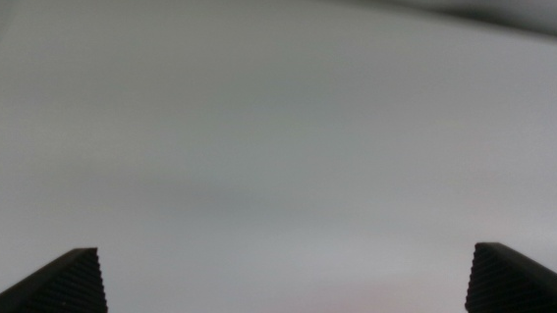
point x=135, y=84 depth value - 426 millimeters
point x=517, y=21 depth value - 462 millimeters
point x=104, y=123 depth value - 409 millimeters
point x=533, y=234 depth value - 381 millimeters
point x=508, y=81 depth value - 433 millimeters
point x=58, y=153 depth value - 395 millimeters
